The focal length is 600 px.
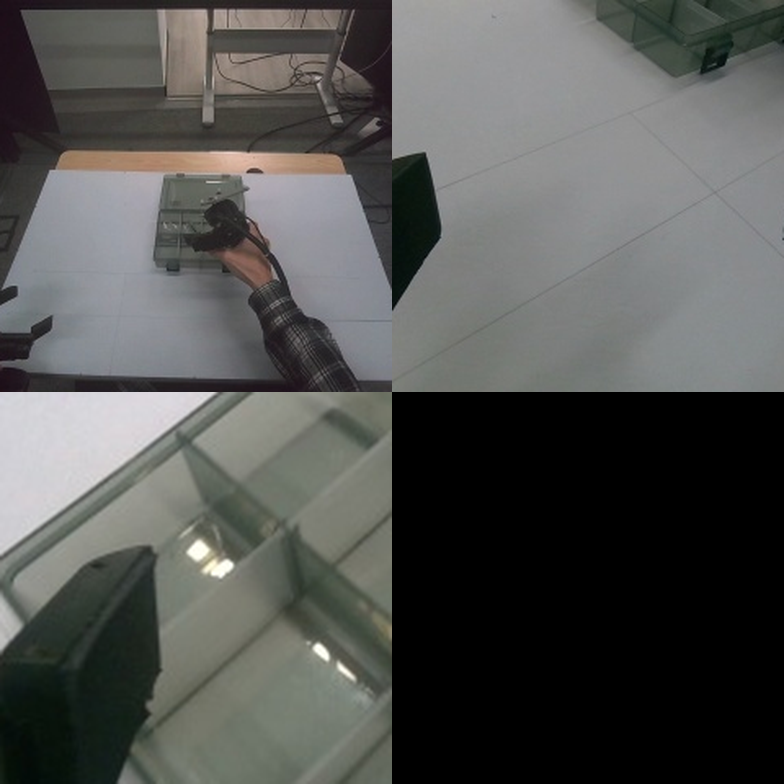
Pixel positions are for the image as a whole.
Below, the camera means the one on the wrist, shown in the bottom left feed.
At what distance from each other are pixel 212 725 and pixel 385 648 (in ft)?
0.180

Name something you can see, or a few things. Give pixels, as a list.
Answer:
- box (264,506)

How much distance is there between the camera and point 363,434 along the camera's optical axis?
208 mm

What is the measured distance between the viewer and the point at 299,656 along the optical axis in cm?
17.8

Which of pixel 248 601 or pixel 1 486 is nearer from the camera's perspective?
pixel 248 601

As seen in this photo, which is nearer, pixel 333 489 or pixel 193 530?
pixel 333 489

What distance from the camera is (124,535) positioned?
7.57 inches

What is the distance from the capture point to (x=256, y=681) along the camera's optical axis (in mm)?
178

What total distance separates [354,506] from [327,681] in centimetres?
5.2

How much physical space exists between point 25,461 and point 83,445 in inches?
0.90

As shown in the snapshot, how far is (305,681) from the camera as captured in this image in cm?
17.5

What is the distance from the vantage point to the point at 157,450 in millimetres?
175

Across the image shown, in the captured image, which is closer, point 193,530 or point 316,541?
point 316,541

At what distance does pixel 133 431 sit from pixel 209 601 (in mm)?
109

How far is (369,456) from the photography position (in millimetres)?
156

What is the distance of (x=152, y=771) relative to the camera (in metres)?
0.176

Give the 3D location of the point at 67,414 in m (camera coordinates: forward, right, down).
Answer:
(0.246, -0.050, -0.069)

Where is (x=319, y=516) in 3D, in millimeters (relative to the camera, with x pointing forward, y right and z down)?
(159, 34, -19)
